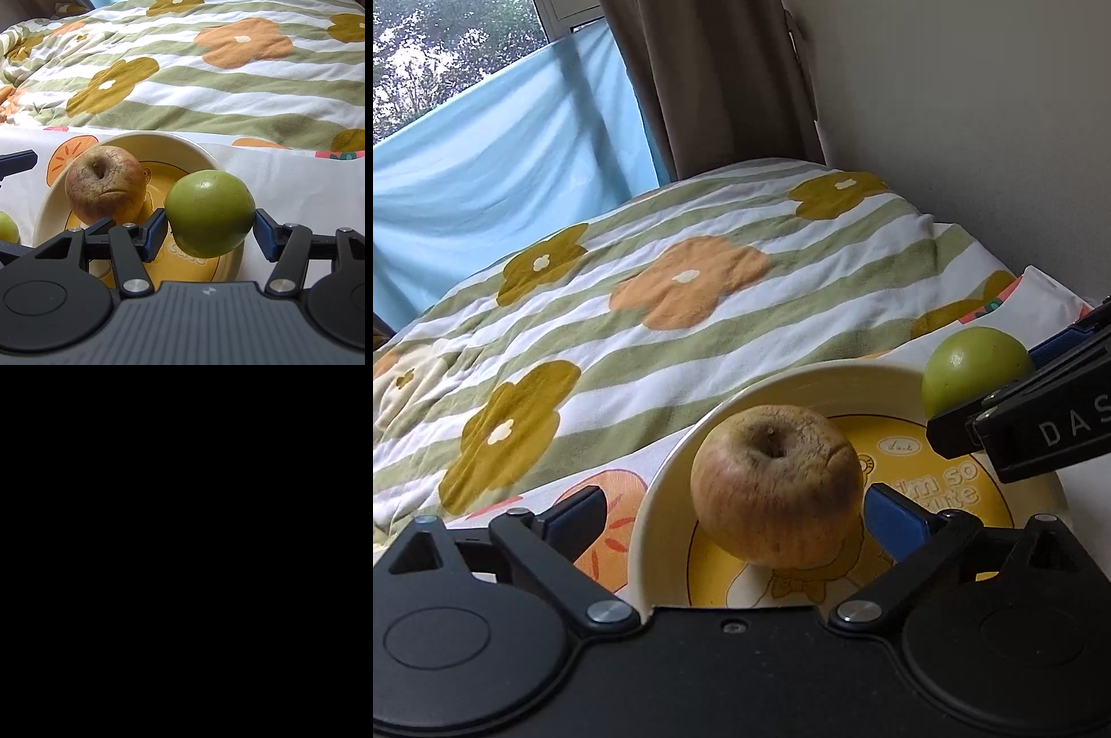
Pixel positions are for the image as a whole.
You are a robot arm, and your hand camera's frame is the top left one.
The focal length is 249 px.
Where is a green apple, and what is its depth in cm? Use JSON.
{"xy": [210, 213], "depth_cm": 12.0}
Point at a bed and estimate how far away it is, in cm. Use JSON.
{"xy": [221, 77], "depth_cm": 59.3}
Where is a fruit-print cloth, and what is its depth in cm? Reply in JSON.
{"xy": [305, 170], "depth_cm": 22.3}
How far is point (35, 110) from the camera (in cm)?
73.6
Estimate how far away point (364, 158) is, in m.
0.203
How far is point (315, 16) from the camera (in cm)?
69.2
